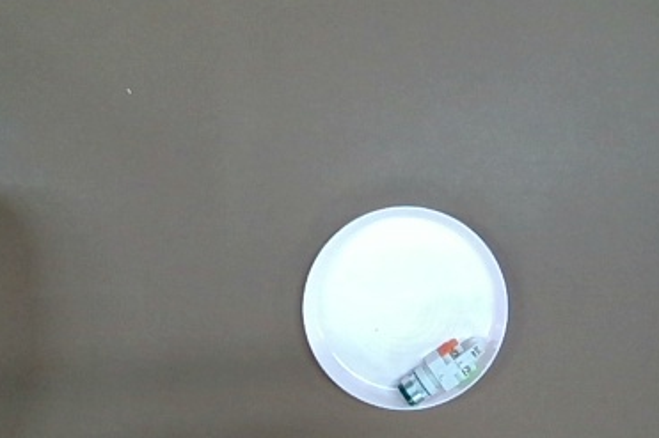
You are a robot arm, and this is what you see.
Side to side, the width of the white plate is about 184 mm.
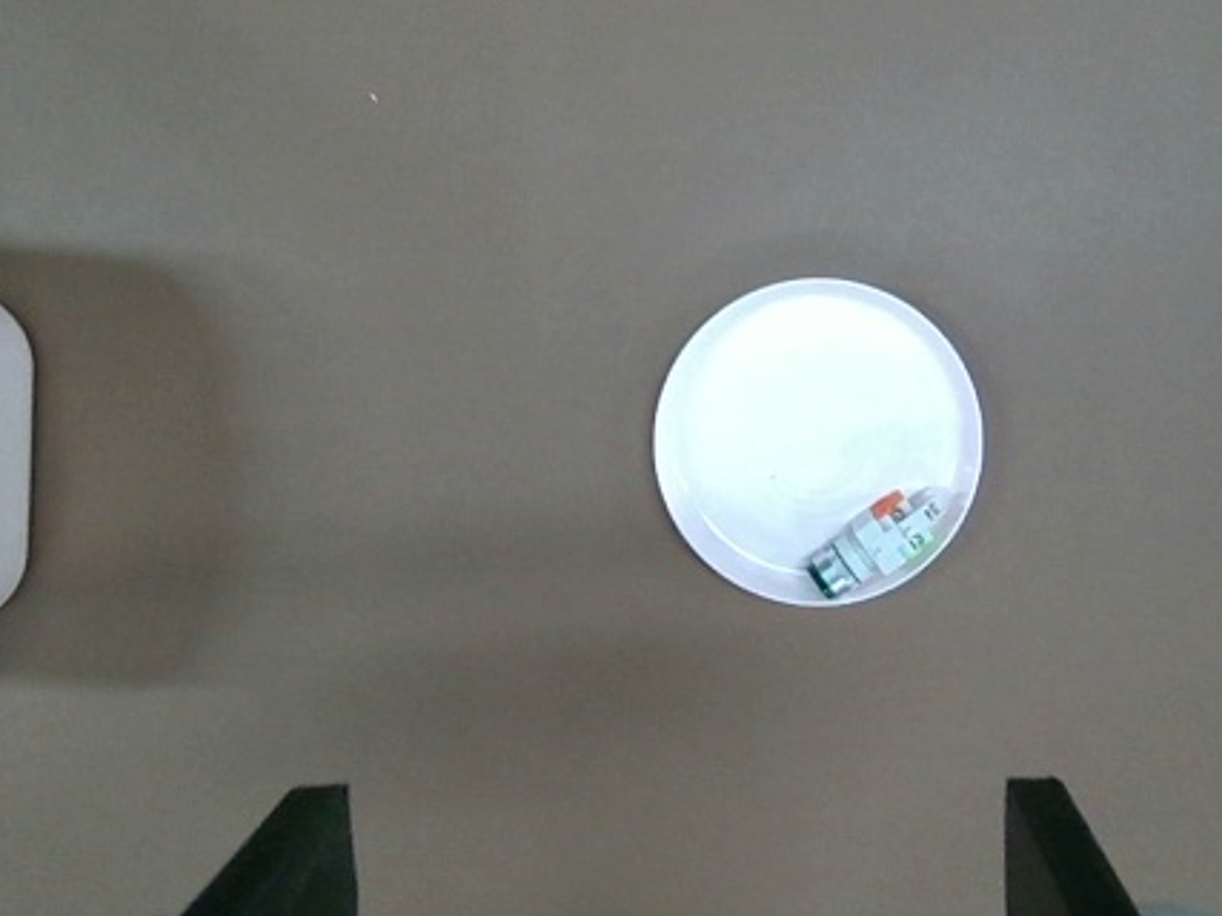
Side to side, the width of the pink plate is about 186 mm.
